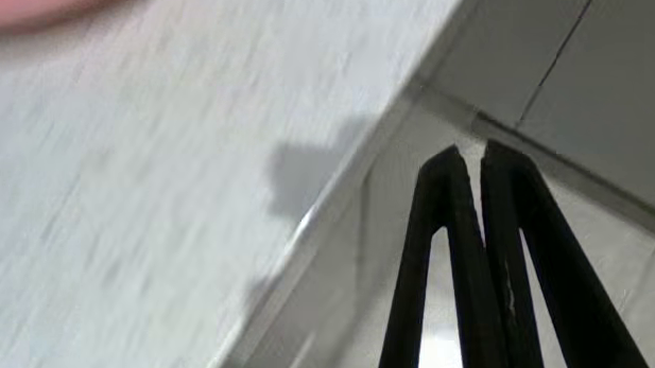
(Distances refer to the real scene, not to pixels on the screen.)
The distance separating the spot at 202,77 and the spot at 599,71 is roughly 28 inches.
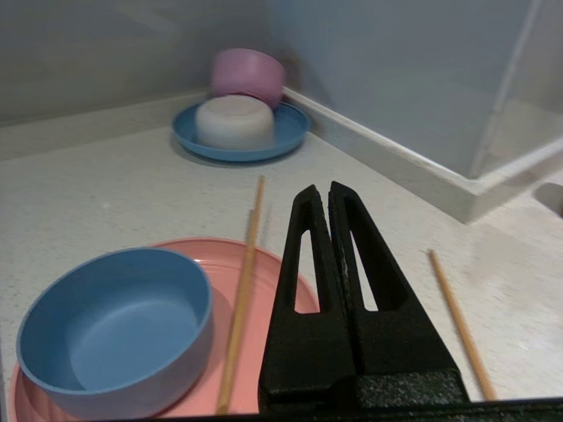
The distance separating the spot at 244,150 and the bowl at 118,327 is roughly 11 inches.
